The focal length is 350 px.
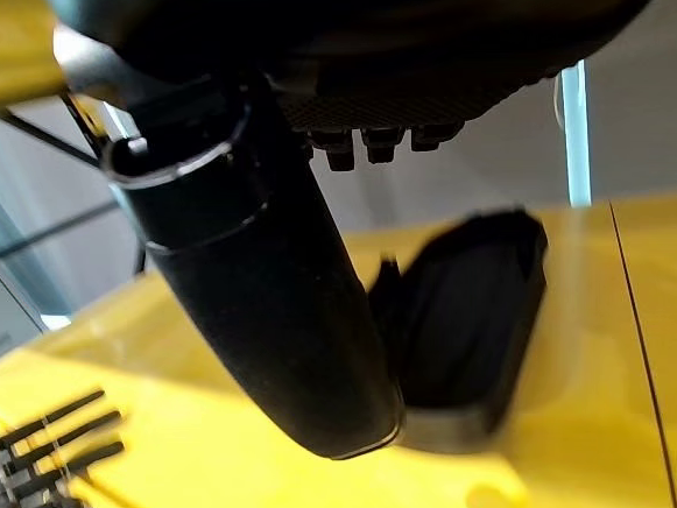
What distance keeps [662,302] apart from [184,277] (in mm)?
376

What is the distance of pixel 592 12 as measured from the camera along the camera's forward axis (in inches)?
1.71

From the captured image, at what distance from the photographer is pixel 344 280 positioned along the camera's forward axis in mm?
81

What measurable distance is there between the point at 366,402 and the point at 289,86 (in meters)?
0.078

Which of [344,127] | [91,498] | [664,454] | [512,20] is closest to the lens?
[512,20]

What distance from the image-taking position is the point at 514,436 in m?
0.237

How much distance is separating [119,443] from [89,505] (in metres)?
0.059

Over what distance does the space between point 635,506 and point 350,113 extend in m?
0.248

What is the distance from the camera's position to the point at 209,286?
68mm

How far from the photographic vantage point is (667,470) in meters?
0.187

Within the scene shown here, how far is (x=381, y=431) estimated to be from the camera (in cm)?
10.2

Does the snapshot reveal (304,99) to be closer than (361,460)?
Yes

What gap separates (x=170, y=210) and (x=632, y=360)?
32.5 cm

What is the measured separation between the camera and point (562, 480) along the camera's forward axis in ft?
0.663

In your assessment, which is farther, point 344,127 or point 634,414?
point 634,414

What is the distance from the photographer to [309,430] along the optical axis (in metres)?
0.094

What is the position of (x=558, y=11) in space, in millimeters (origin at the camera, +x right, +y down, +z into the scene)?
(28, -30, 43)

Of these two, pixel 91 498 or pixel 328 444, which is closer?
pixel 328 444

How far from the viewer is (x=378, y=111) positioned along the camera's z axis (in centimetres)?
6.5

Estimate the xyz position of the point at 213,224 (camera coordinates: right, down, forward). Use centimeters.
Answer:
(-2.1, -0.5, 6.2)

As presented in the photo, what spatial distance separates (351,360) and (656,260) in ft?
1.298

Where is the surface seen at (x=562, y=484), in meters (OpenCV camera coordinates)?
(0.131, 0.135, 0.201)

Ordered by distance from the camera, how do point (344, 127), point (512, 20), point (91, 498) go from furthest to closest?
1. point (91, 498)
2. point (344, 127)
3. point (512, 20)
